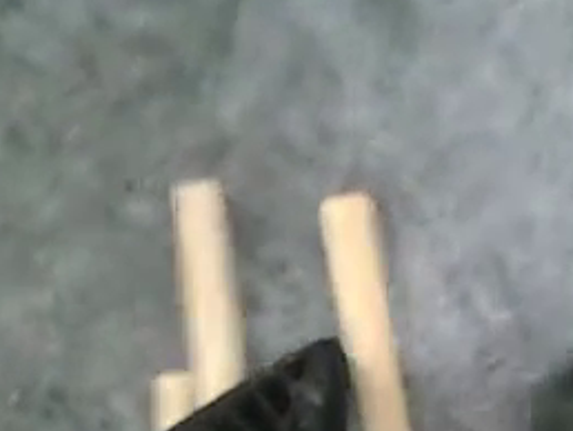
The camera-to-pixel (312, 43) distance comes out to 11 cm.
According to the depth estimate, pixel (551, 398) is 11 cm from the camera.
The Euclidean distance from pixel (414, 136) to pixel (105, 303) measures 4 cm.
